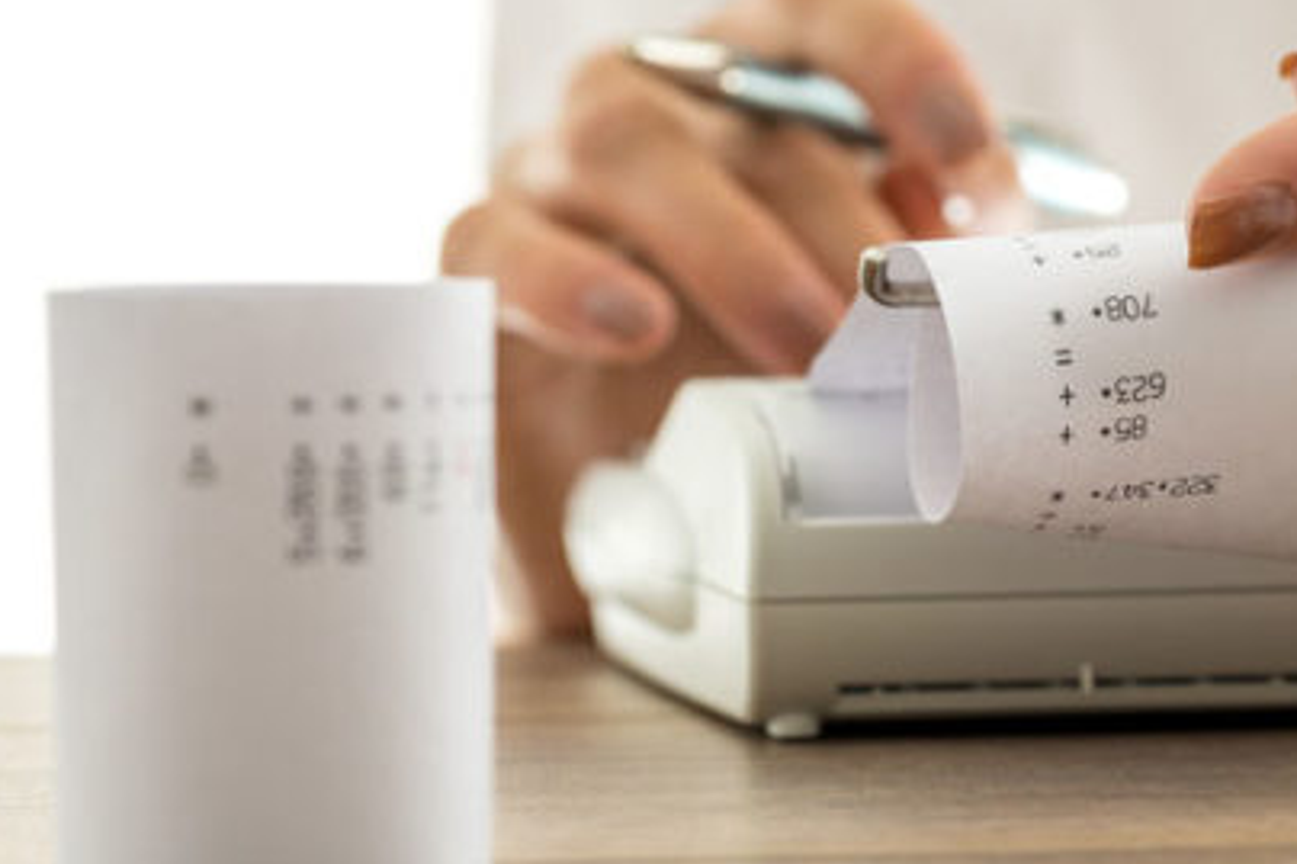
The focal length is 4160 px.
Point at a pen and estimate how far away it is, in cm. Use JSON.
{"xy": [855, 126], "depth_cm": 58.7}
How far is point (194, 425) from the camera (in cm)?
35.0
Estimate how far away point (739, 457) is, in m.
0.456
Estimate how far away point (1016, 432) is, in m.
0.394
